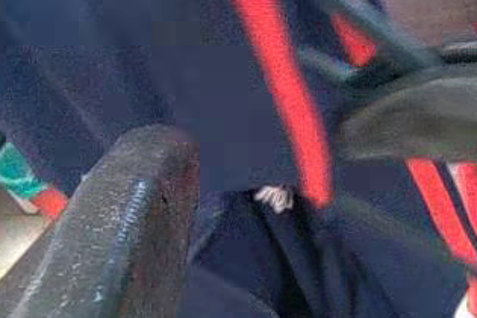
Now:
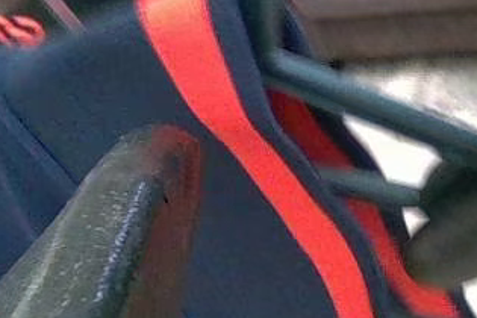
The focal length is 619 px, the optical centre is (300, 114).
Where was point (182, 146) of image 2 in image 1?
on the gripper
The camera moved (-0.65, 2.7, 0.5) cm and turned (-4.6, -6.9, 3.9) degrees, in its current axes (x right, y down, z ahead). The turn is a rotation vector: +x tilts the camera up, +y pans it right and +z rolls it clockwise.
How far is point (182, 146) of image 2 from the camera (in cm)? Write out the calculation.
Match in image 1: it moves with the camera, so can't triangulate
Depth ≈ 8.9 cm
